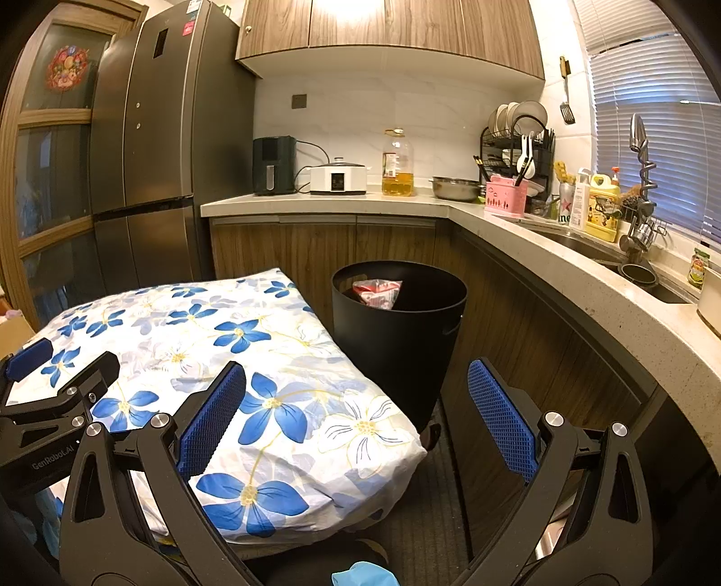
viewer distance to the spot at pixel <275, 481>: 20.6 cm
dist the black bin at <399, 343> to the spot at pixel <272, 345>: 18.6 cm
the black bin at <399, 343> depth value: 36.6 cm
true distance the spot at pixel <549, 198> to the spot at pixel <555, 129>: 36.5 cm
